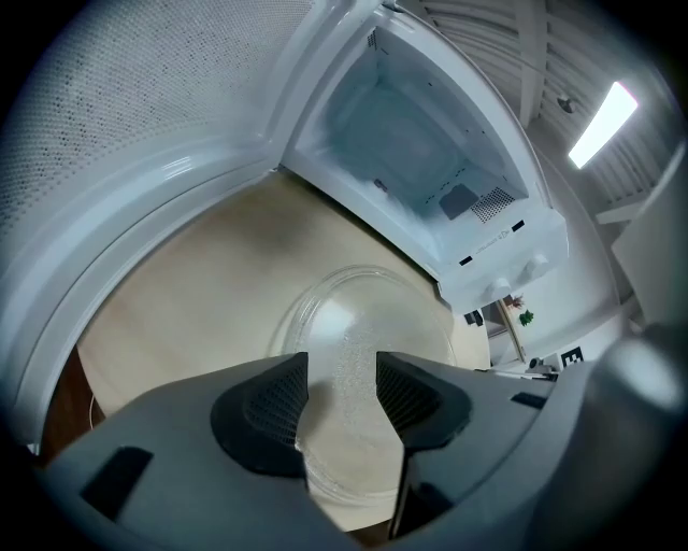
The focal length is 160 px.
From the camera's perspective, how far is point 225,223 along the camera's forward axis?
131 mm

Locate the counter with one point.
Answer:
(184, 280)

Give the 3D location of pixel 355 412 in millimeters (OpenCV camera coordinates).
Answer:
(9, 115, 114)

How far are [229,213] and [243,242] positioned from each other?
3.9 centimetres

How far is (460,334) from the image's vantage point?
0.29 metres

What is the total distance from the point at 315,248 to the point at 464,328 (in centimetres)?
37.7

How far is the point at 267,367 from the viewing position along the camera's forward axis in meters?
0.07

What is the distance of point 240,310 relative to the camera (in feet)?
0.35

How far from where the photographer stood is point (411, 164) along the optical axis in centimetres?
36.1

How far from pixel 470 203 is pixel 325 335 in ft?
1.12

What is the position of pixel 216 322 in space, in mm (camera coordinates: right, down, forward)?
(-90, 32, 94)

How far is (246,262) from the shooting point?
0.421 ft

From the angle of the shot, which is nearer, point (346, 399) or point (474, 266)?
point (346, 399)

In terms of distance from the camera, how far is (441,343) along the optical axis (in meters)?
0.23

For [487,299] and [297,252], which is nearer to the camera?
[297,252]

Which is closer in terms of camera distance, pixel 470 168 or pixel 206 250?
pixel 206 250

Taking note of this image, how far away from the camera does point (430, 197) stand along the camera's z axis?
0.39 meters

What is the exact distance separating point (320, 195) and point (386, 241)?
14.0 centimetres
